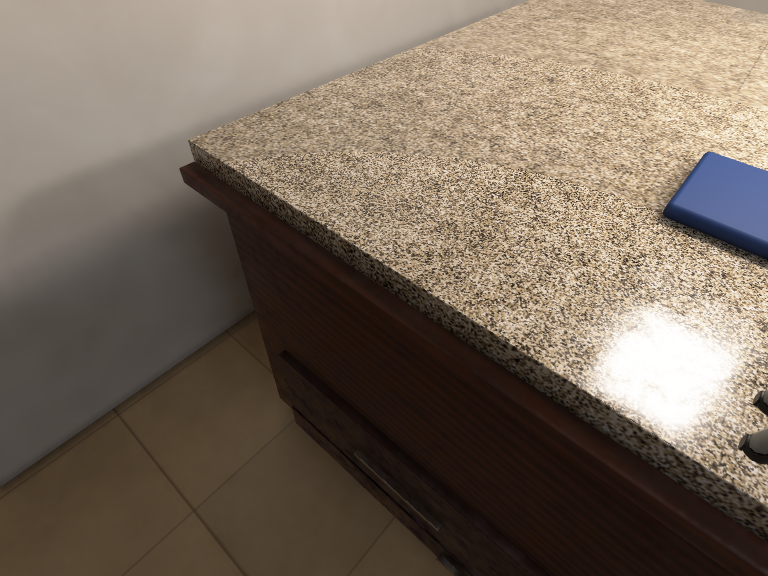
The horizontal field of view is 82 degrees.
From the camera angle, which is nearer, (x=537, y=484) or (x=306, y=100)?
(x=537, y=484)

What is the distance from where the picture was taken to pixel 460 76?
3.104 feet

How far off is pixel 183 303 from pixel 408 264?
42.70 inches

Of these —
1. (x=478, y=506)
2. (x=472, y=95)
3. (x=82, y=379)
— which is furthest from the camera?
(x=82, y=379)

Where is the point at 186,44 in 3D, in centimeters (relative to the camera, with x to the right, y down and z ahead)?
(-45.3, -55.9, 101.6)

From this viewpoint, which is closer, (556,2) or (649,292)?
(649,292)

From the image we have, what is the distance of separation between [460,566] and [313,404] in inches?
19.66

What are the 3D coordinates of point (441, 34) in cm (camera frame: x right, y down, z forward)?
(22.2, -97.8, 170.8)

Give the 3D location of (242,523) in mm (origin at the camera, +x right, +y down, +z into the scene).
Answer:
(-380, 633, 1189)

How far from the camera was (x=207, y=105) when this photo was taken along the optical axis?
112.9 cm

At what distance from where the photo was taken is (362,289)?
0.574 metres

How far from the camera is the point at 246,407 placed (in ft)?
4.651

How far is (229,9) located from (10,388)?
3.539 ft

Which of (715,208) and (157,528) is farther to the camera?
(157,528)

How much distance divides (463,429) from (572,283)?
0.957 ft

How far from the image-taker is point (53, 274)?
1050 mm

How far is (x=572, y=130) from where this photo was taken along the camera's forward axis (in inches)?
31.41

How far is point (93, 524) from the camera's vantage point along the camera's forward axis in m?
1.177

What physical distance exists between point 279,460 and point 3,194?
93.2cm

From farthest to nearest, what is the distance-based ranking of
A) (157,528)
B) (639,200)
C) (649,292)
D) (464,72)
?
(157,528)
(464,72)
(639,200)
(649,292)

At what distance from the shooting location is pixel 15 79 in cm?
81.9

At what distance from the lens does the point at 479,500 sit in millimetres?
795

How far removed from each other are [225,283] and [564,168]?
3.794 ft
